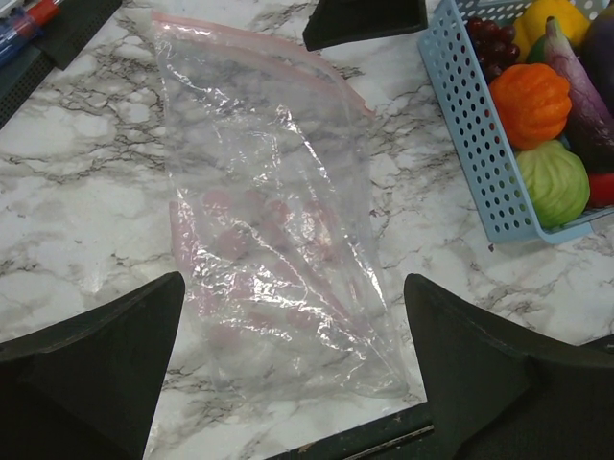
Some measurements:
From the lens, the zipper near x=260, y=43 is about forty-two centimetres away.
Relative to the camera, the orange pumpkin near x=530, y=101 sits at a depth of thirty-five centimetres.
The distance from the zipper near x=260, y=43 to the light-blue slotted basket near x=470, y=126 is twenty-five centimetres.
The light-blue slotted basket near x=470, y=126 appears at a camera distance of forty-two centimetres.
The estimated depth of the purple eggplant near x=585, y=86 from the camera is thirty-seven centimetres.
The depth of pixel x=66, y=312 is thirty-four centimetres.
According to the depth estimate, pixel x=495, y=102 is thirty-eight centimetres from the camera.
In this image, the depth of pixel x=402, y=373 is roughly forty centimetres.
